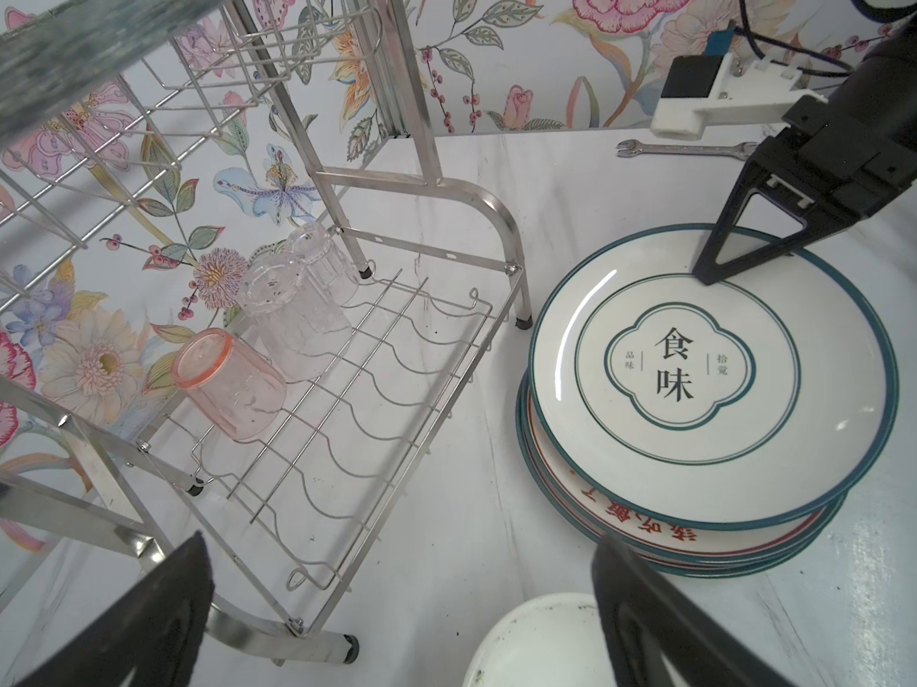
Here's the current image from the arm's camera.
Which direction should the gripper move sideways to give the white dark-rimmed plate at x=703, y=392 a wide berth?
left
Is the pink translucent plastic tumbler to the left or right of the white dark-rimmed plate at x=703, y=392 in the image?
left
right or left: which way should the rack at x=324, y=473 be moved, in this photo, to come into line with the gripper?
right
Hey, if I nudge the gripper 20 inches forward, are the fingertips going to end up short of the rack at x=324, y=473? True or false?
false
